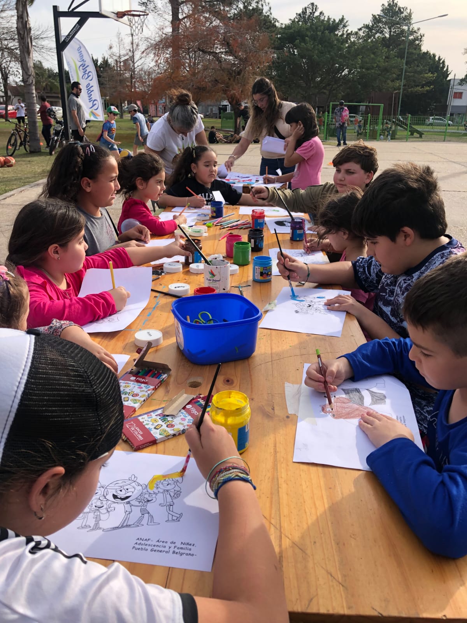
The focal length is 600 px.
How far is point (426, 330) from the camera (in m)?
1.012
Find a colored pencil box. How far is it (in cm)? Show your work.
Location: (160, 425)
Opposite edges: (122, 439), (202, 407)
Apparent size = sqrt((202 - 122)^2 + (439 - 407)^2) = 86 px
True size ≈ 15.2 cm
Distance = focal length * true size / apparent size = 600 * 15.2 / 86 = 106.0 cm
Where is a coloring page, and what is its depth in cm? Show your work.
Location: (147, 516)
Opposite edges: (50, 537), (218, 514)
Apparent size = sqrt((218 - 50)^2 + (537 - 514)^2) = 170 px
True size ≈ 24.9 cm
Distance = focal length * true size / apparent size = 600 * 24.9 / 170 = 87.9 cm
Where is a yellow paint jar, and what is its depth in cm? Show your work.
Location: (233, 416)
Opposite edges: (223, 391), (246, 448)
Apparent size = sqrt((246 - 223)^2 + (448 - 391)^2) = 61 px
True size ≈ 10.0 cm
Distance = focal length * true size / apparent size = 600 * 10.0 / 61 = 98.4 cm
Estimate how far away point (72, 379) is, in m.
0.700
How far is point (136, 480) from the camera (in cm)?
95.3
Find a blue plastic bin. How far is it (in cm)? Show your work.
Location: (216, 333)
Opposite edges: (175, 327), (257, 328)
Apparent size = sqrt((257 - 175)^2 + (328 - 327)^2) = 82 px
True size ≈ 17.1 cm
Distance = focal length * true size / apparent size = 600 * 17.1 / 82 = 125.1 cm
